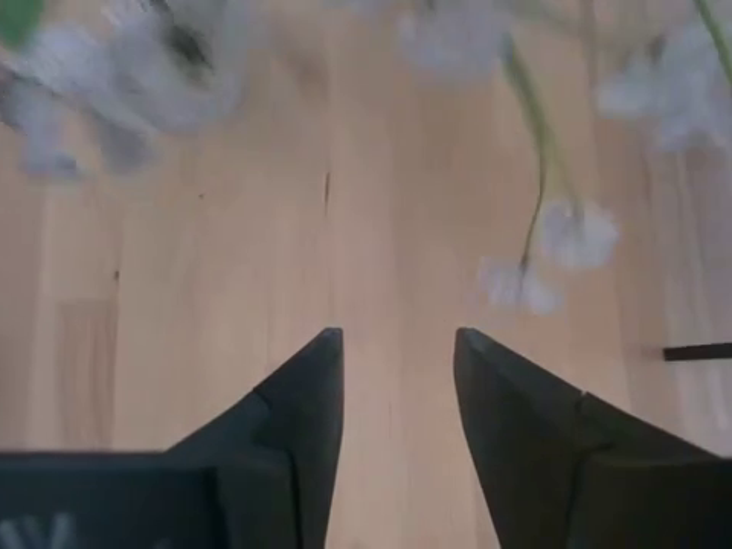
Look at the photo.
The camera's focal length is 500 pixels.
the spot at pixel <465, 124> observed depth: 395 mm
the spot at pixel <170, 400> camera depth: 297 mm
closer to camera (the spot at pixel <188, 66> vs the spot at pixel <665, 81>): the spot at pixel <188, 66>
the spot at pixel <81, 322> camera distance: 290 mm
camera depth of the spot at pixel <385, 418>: 335 mm
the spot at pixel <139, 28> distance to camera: 331 mm
